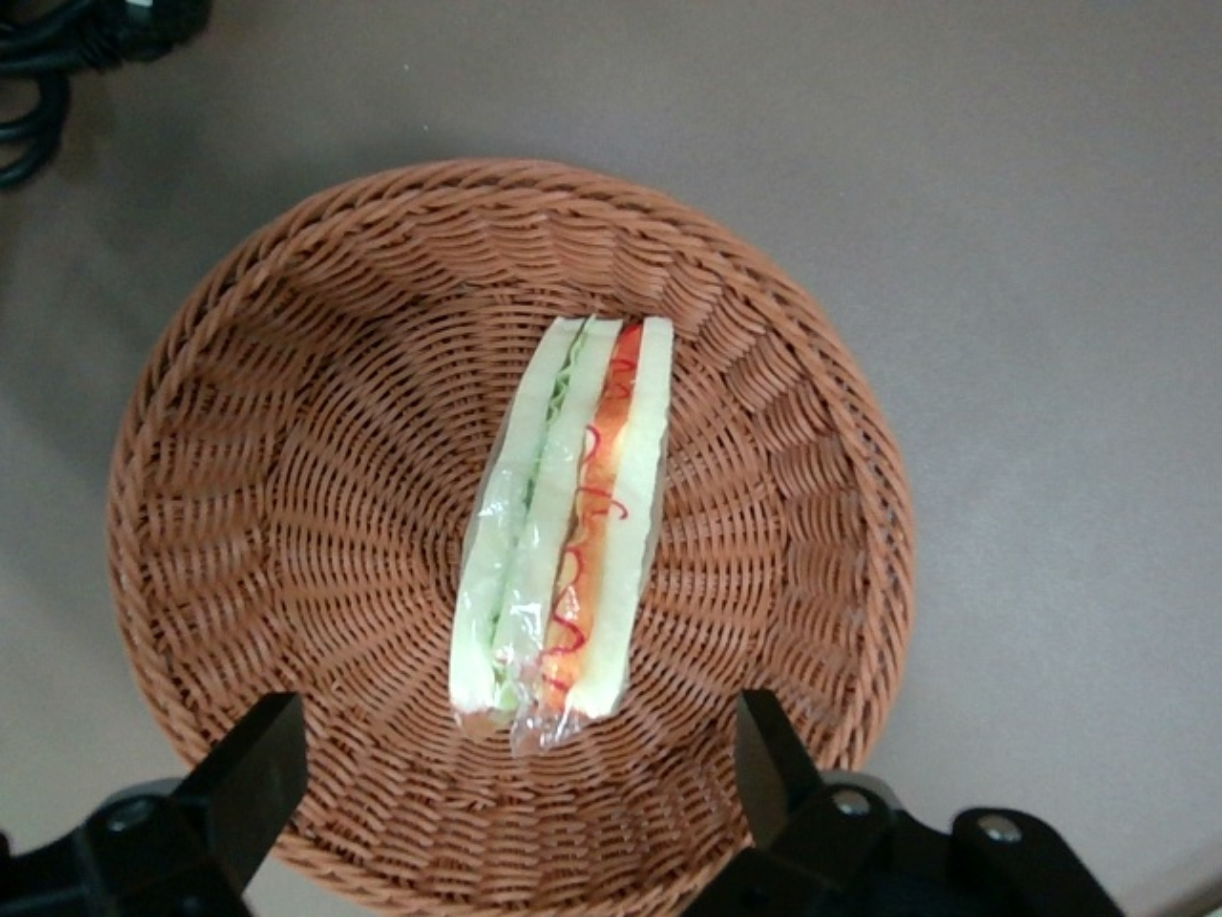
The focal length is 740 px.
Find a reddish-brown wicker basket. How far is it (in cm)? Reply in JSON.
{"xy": [325, 392], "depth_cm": 29.8}
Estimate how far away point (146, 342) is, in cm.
31.2
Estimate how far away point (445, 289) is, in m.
0.285
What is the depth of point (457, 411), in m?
0.298
